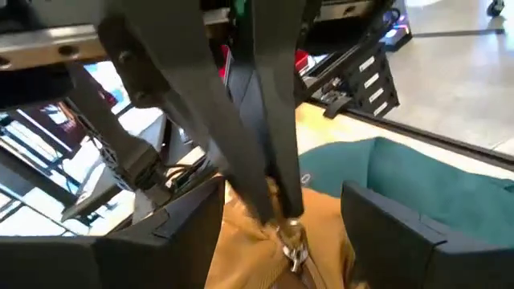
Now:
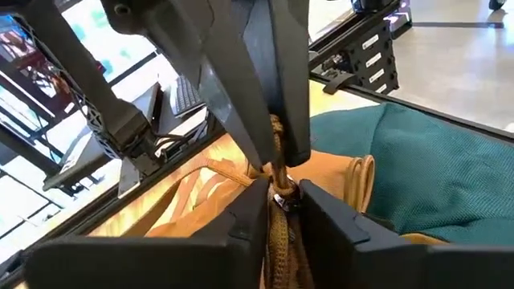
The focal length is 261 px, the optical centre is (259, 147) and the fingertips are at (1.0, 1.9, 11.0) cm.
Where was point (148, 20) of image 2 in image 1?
[162, 98]
